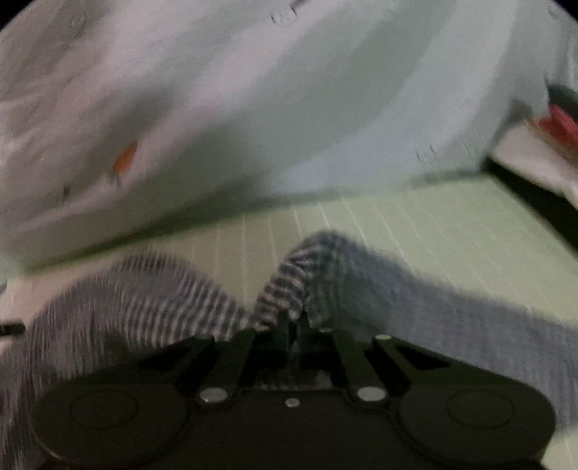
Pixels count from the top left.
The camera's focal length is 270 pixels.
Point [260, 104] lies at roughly 11.7 inches from the camera.
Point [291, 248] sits 13.4 inches from the camera.
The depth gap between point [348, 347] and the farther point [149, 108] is 7.3 inches.
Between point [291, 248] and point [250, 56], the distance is 9.6 inches.
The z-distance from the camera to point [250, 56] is 9.9 inches.
